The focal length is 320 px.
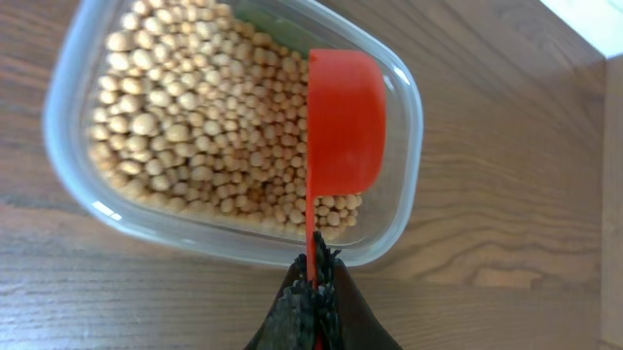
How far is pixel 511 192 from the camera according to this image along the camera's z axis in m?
0.341

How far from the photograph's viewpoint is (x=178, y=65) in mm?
129

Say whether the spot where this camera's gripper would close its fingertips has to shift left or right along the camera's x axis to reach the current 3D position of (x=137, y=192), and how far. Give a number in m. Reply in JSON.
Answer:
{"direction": "left", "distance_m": 0.064}

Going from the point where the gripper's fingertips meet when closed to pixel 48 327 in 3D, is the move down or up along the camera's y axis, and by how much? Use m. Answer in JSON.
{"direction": "down", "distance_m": 0.039}

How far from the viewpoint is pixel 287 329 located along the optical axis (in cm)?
6.3

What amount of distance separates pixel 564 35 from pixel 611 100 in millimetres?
142

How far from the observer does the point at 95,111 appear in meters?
0.110

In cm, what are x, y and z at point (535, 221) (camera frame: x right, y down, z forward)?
(26.3, 5.6, 36.2)

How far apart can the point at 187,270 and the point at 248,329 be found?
0.178 feet

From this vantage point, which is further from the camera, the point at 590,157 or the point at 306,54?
the point at 590,157

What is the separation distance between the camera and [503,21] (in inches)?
13.82

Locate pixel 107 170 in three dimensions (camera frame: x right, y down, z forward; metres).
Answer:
(-0.073, -0.001, 0.113)

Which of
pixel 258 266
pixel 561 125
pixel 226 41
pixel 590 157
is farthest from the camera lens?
pixel 590 157

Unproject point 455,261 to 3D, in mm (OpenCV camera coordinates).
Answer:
(136, 81, 291)

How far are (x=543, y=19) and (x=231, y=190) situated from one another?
46.1 cm

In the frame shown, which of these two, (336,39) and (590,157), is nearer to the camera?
(336,39)

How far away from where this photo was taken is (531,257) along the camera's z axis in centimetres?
35.2

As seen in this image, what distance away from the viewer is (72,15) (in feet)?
0.527

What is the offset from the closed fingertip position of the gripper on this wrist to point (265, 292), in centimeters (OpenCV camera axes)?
(-2.7, 4.2, 10.8)

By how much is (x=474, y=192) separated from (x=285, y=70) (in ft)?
0.792

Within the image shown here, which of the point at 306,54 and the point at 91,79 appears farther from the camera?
the point at 306,54

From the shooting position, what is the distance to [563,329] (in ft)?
1.240

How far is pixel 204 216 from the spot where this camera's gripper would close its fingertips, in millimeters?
62

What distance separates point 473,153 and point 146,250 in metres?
0.295

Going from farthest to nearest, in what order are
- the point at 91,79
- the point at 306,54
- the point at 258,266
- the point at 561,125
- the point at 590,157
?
the point at 590,157 > the point at 561,125 > the point at 258,266 > the point at 306,54 > the point at 91,79

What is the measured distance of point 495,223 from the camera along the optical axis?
32.4cm

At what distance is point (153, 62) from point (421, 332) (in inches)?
10.92
